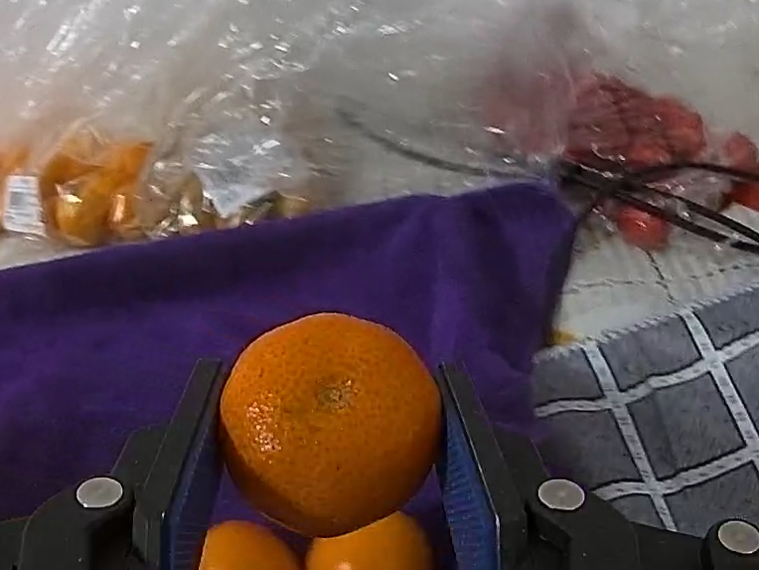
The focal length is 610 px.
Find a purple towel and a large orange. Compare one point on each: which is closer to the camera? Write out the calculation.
Purple towel: at (18, 381), depth ≈ 26.6 cm
Large orange: at (327, 404), depth ≈ 9.6 cm
Compare the depths: 9.6 < 26.6
Closer: large orange
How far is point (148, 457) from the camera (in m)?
0.085
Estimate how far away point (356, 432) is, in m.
0.094
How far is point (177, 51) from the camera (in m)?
0.334
